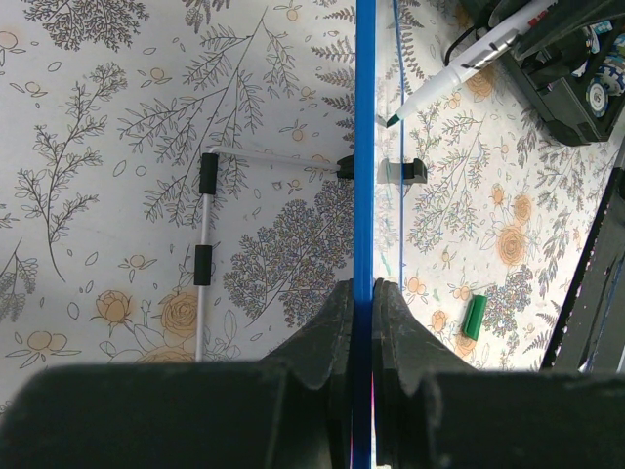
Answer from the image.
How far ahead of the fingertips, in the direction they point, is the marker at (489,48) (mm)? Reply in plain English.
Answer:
The gripper's remaining advance to be level with the marker at (489,48) is 84 mm.
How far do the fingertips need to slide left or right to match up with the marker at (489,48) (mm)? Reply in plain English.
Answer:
The lateral offset of the marker at (489,48) from the gripper fingertips is 48 mm right.
